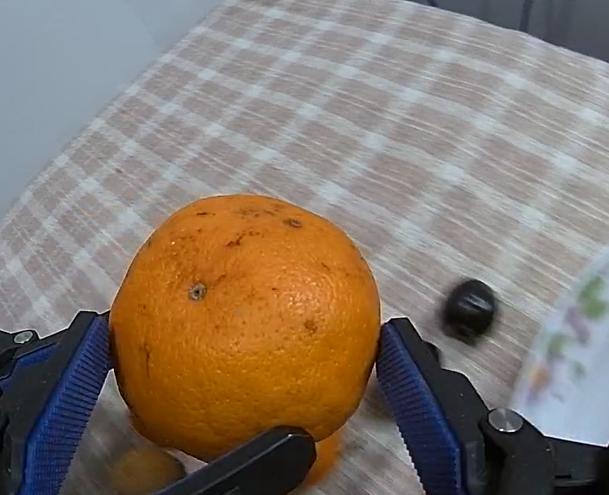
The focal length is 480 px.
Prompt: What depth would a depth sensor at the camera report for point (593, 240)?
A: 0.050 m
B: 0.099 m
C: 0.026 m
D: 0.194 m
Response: D

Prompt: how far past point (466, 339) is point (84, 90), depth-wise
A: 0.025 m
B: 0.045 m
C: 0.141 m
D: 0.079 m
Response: C

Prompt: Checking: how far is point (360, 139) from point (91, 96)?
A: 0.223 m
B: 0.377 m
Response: A

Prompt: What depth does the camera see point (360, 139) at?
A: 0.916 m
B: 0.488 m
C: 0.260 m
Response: C

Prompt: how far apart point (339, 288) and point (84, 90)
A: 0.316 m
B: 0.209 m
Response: A

